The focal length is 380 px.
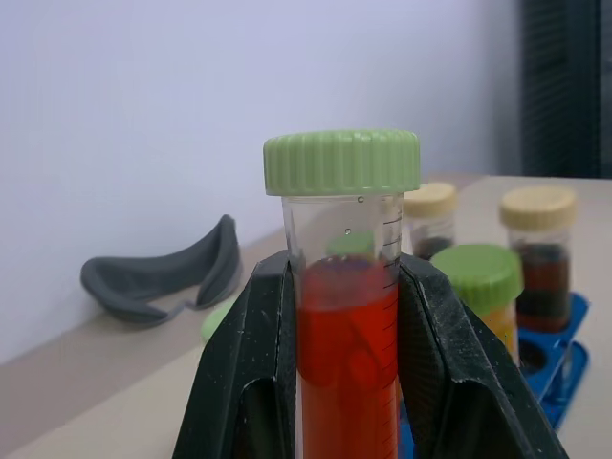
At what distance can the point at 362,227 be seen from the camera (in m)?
0.074

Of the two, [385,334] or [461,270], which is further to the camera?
[461,270]

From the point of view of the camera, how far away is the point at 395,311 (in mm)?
80

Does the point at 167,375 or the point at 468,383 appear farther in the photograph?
the point at 167,375

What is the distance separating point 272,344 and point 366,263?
0.082 feet

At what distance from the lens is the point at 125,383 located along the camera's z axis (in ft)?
1.108

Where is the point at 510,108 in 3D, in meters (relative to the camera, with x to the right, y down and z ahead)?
(0.506, -0.303, 0.931)

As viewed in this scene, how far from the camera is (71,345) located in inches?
16.82

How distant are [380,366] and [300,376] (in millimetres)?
19

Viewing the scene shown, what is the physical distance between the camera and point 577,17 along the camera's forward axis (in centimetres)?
87.8

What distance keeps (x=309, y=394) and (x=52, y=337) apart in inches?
19.43

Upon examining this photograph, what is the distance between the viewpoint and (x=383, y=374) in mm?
80

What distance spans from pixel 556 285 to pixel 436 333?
168 mm

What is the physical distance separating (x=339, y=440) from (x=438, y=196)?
0.574ft

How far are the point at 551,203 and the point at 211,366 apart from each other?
18.4cm

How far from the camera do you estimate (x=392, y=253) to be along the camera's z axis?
7.8cm

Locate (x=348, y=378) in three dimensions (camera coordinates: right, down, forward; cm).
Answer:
(0.9, 3.1, 8.0)

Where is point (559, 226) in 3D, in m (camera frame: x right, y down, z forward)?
(0.123, -0.002, 0.181)

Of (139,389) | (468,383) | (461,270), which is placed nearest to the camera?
(468,383)

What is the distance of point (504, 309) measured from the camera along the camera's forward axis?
0.143 m

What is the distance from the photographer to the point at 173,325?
0.417 meters

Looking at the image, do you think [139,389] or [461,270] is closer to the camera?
[461,270]

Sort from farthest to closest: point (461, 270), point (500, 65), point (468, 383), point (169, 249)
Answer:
point (500, 65), point (169, 249), point (461, 270), point (468, 383)
